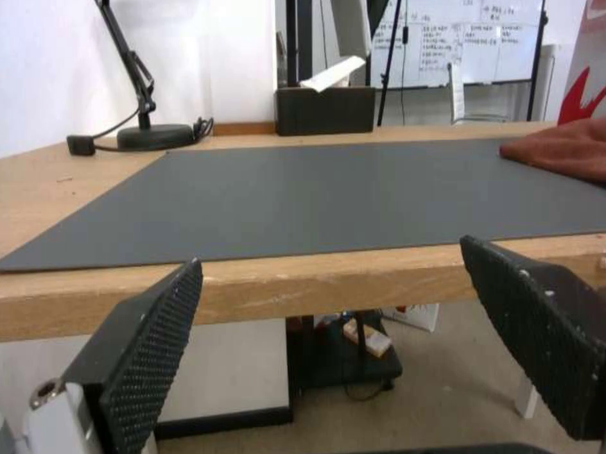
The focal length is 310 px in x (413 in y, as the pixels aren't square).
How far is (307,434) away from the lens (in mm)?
993

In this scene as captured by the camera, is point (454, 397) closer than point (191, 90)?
No

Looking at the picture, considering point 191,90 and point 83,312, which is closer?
point 83,312

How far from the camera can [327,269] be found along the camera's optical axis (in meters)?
0.20

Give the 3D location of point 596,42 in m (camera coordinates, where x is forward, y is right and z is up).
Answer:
(0.538, 0.509, 0.241)

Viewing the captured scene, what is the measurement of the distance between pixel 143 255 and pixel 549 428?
1.34 meters

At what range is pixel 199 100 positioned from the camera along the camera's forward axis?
77.8cm

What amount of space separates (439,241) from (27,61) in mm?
939

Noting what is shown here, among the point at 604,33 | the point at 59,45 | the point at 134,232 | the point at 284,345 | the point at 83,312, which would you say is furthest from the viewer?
the point at 284,345

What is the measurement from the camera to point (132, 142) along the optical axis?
2.003 ft

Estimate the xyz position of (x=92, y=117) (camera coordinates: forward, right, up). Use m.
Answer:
(0.763, -0.521, 0.203)

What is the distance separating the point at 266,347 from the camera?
103.4cm

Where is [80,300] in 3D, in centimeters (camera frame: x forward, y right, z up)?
(19.7, -14.2, -3.5)

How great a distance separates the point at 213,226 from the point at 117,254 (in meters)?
0.07

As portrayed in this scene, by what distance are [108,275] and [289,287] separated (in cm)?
12.3

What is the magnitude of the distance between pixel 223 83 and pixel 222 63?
0.04 metres

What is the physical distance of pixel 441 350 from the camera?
50.55 inches

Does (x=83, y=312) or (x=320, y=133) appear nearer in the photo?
(x=83, y=312)

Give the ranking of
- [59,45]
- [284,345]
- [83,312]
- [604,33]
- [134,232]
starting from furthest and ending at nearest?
[284,345]
[59,45]
[604,33]
[134,232]
[83,312]

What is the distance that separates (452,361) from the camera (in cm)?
124.4

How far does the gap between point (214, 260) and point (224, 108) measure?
0.63 meters

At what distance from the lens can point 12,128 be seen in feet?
2.50

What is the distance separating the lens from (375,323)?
4.216 ft
